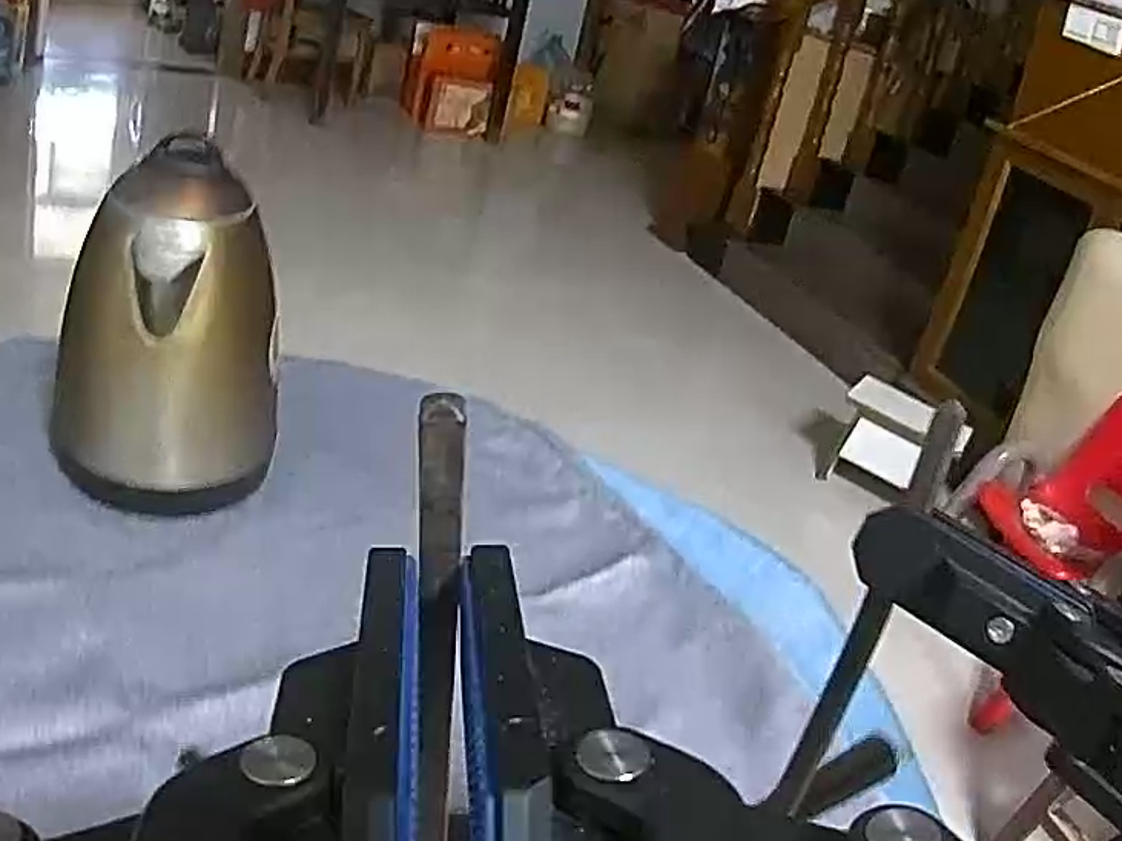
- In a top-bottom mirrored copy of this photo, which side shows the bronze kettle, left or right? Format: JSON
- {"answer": "left"}
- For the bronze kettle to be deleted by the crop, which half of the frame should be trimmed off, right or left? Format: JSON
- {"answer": "left"}
